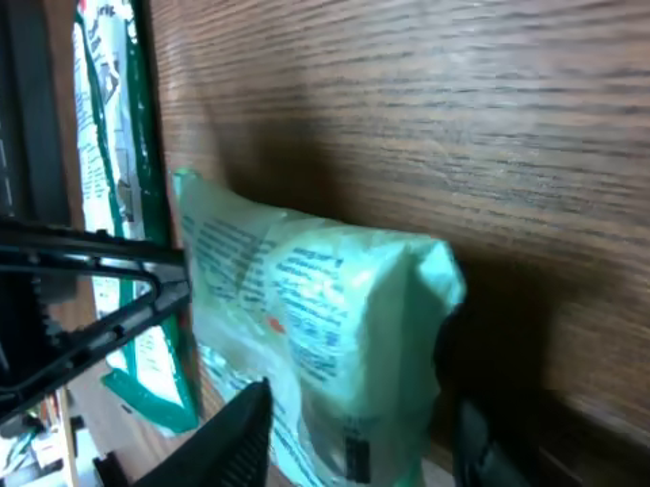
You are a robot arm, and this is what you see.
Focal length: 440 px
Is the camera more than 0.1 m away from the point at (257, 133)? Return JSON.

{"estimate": true}

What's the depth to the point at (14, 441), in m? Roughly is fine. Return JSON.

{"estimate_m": 2.09}

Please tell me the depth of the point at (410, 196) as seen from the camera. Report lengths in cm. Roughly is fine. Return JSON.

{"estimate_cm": 11}

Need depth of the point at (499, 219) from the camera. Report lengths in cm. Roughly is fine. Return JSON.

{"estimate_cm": 9}

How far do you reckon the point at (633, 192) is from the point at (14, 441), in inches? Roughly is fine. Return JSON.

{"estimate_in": 104}

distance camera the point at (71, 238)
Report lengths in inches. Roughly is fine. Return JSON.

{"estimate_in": 6}

